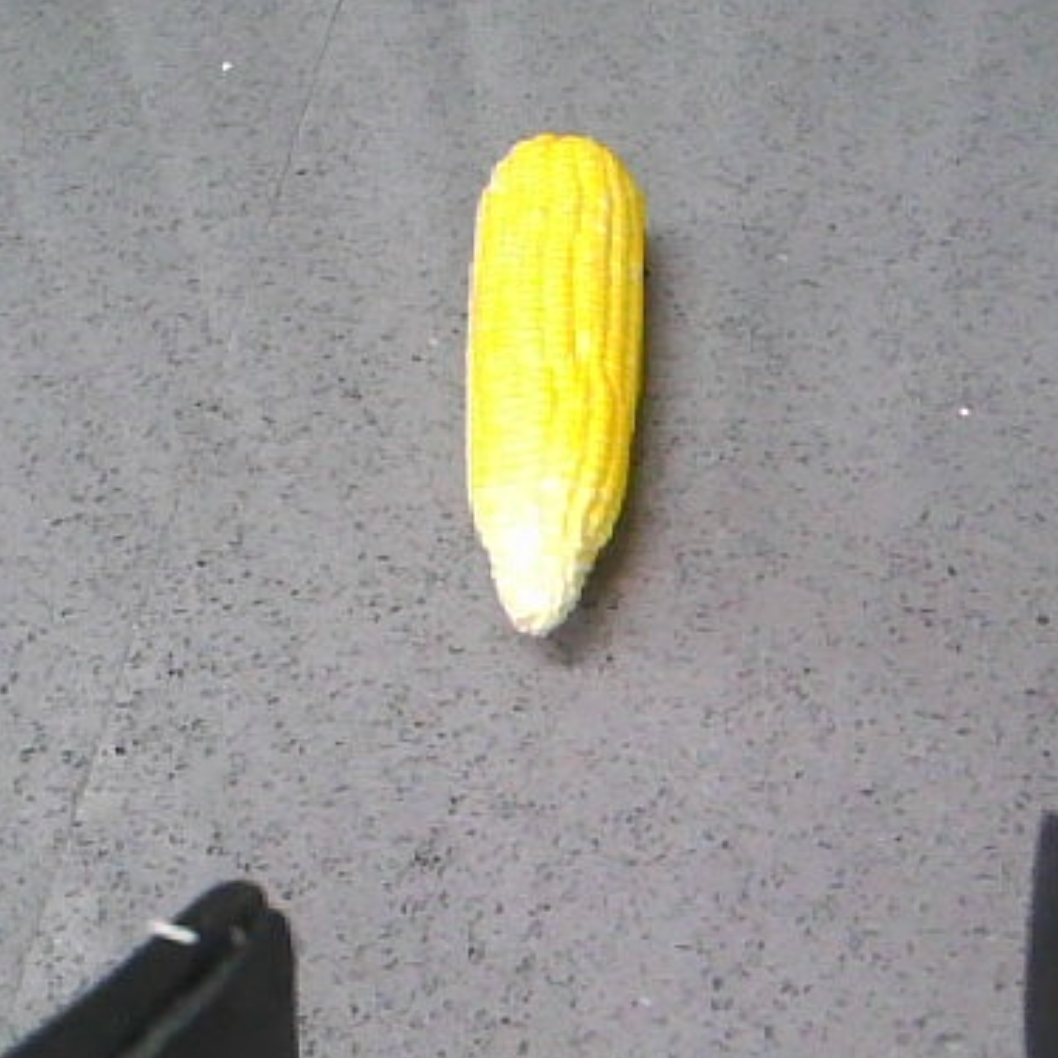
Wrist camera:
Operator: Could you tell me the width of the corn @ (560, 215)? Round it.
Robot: About 5 cm.
